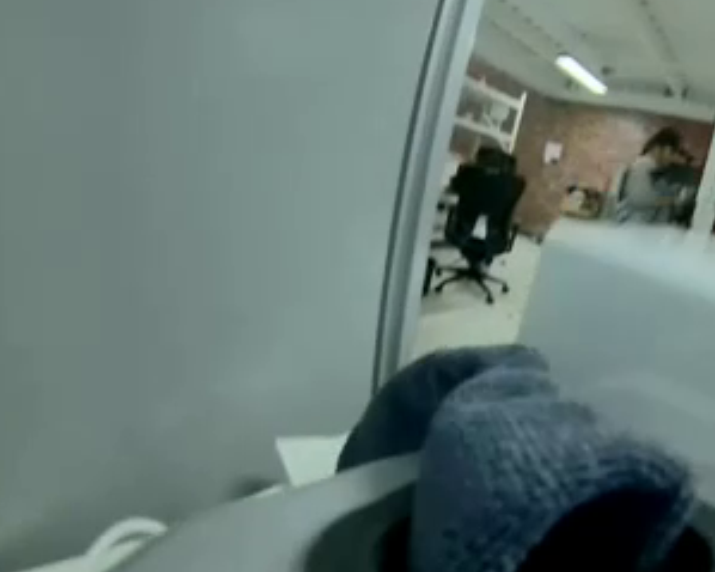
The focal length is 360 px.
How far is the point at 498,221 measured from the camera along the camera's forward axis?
2408 mm

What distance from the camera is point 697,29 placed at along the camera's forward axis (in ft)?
5.772

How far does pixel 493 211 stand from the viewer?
2371mm

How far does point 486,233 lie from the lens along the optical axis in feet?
7.951

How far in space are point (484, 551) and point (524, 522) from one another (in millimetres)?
11

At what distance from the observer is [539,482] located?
55 millimetres

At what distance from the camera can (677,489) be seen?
0.151 feet

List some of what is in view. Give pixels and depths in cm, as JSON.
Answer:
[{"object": "dark blue cloth", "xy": [520, 501], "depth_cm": 5.6}]

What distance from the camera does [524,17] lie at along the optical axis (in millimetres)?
3110

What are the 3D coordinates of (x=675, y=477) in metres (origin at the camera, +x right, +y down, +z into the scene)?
(0.057, 0.040, 0.047)

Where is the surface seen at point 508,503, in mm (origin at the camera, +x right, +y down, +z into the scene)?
(24, 41, 57)

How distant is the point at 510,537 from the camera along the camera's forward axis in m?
0.056
